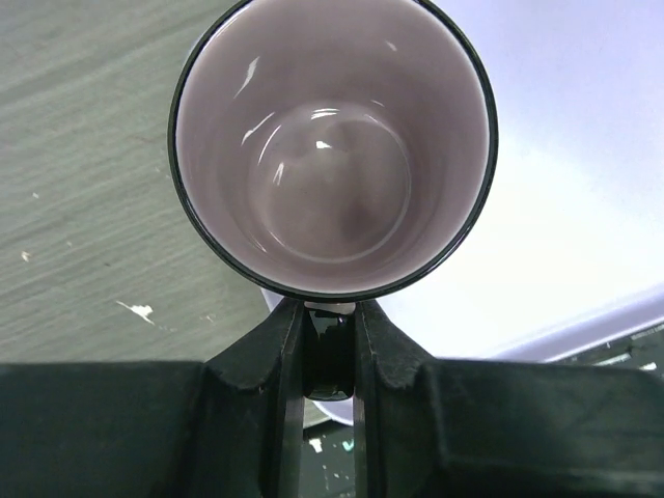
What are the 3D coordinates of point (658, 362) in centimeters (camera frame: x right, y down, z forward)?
(19.0, 6.5, 23.3)

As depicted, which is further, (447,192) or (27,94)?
(27,94)

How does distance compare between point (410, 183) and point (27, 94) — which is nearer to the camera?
point (410, 183)

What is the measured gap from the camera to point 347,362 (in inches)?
4.93

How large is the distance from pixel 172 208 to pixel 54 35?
10.2 cm

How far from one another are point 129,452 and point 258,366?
48mm

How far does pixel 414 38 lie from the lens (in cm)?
11.3

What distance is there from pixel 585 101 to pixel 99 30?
250 millimetres

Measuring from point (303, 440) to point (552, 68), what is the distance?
245 mm

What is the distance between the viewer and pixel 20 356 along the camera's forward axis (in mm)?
230

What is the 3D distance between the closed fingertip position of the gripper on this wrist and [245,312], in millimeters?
92

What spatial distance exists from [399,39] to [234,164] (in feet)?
0.207

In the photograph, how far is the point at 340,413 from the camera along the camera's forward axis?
0.228 metres

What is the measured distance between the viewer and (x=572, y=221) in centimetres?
21.7

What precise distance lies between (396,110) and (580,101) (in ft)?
0.421

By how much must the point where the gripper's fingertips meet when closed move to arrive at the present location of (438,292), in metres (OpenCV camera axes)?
(0.061, 0.006, 0.074)

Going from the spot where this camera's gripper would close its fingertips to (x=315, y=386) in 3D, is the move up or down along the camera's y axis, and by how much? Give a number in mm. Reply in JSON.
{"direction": "down", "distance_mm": 25}

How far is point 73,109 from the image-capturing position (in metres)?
0.208

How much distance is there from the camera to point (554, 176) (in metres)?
0.213

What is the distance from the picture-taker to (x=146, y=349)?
23.0cm

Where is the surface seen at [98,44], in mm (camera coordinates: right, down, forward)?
(-118, -104, 203)

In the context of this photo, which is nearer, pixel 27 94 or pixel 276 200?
pixel 276 200

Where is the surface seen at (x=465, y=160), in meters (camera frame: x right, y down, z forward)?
(0.039, -0.026, 0.117)

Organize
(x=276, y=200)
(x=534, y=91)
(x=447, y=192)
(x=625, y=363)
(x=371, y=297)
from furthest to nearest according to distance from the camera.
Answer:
1. (x=625, y=363)
2. (x=534, y=91)
3. (x=276, y=200)
4. (x=447, y=192)
5. (x=371, y=297)

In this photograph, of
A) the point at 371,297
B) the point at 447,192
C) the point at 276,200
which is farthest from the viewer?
the point at 276,200

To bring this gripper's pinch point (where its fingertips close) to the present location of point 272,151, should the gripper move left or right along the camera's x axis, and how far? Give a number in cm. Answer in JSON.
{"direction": "left", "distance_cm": 2.0}

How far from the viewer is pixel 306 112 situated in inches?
5.79
